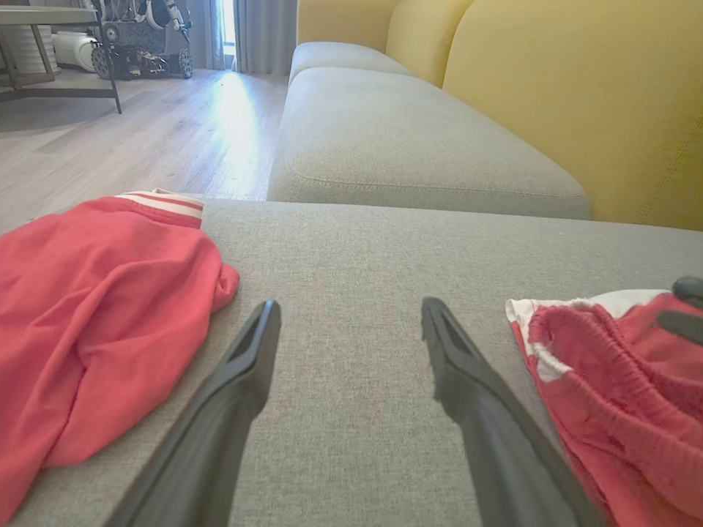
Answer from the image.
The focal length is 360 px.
measured distance the yellow backrest at pixel x=612, y=110 to the point at x=90, y=401 ... 836 mm
camera distance the point at x=152, y=108 minus the point at x=339, y=116 ... 1255 mm
the yellow backrest at pixel x=612, y=110 range from camera ... 642 mm
direct distance the point at x=225, y=432–the point at x=374, y=288 ... 196 mm
depth margin the point at x=90, y=401 over the point at x=225, y=432 ... 84 mm
distance between the point at x=190, y=384 and the point at x=339, y=116 ... 673 mm
